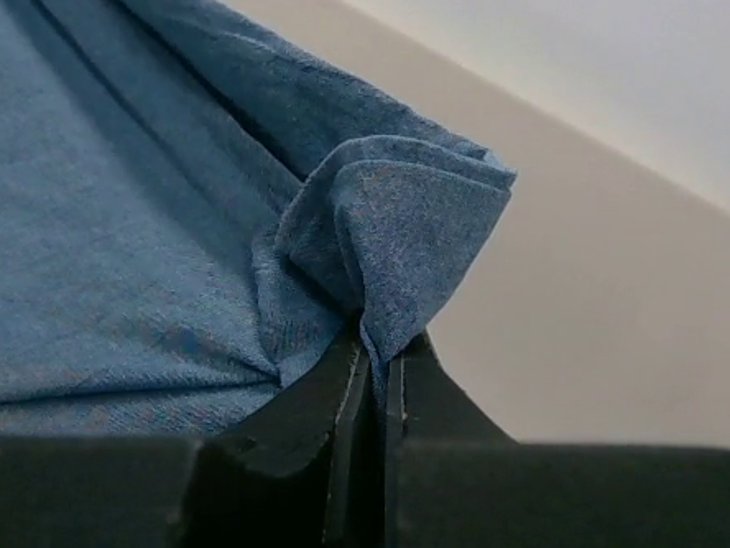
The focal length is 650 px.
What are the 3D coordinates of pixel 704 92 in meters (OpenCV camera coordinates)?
(0.294, -0.156, 0.529)

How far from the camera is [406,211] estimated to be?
0.119 m

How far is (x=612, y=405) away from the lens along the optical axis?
0.605 metres

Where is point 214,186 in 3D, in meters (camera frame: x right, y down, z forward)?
(-0.038, -0.022, 0.166)

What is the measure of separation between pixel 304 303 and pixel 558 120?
1.616ft

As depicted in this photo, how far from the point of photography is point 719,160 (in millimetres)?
536

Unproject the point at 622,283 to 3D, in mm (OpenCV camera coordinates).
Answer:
(235, 9, 575)

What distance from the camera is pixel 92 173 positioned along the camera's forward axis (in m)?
0.175

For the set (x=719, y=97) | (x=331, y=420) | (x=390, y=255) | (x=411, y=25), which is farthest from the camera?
(x=411, y=25)

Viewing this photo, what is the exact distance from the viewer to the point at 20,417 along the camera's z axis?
0.141 meters

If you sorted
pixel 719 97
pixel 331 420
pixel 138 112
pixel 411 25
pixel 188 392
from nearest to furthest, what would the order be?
pixel 331 420, pixel 188 392, pixel 138 112, pixel 719 97, pixel 411 25

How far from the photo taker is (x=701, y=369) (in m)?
0.553

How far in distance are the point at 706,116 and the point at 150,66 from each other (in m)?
0.509

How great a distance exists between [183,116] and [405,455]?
0.155 metres

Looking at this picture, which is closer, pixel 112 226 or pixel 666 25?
pixel 112 226

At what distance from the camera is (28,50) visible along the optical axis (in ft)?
0.636

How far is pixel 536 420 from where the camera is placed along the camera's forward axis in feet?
2.144

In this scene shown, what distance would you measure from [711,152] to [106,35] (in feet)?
1.700

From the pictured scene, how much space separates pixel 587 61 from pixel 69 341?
546 mm

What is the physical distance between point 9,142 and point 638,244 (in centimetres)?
51.1

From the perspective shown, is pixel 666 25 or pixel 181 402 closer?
pixel 181 402

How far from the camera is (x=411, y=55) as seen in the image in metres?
0.649

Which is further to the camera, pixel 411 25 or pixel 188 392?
pixel 411 25
